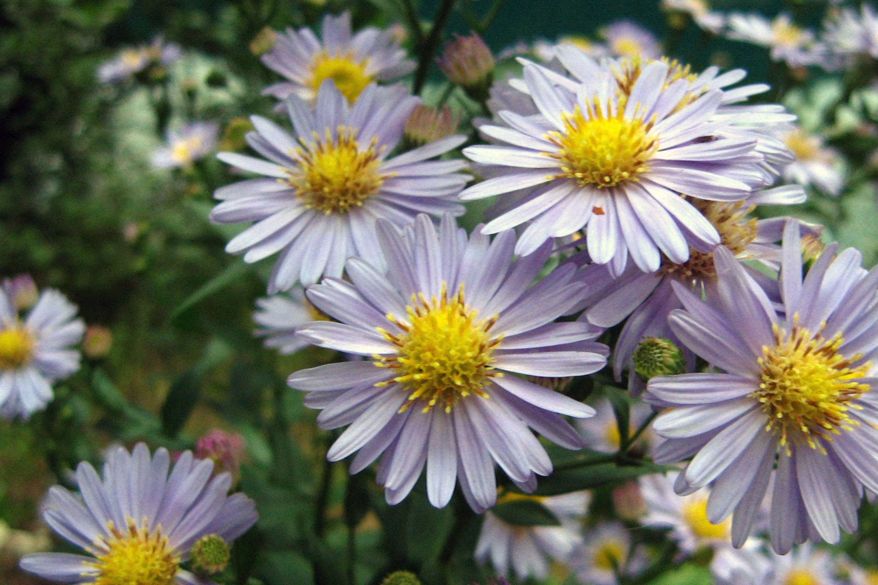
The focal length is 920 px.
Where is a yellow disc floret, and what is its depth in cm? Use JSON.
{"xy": [440, 352], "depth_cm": 9.1}
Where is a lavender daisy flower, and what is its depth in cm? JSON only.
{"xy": [619, 158], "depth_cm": 9.5}
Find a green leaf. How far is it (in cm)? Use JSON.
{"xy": [526, 514], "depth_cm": 12.2}
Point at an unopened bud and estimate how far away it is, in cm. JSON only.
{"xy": [468, 65], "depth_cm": 11.3}
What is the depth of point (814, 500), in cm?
8.8
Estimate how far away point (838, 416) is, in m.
0.091
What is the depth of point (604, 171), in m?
0.095
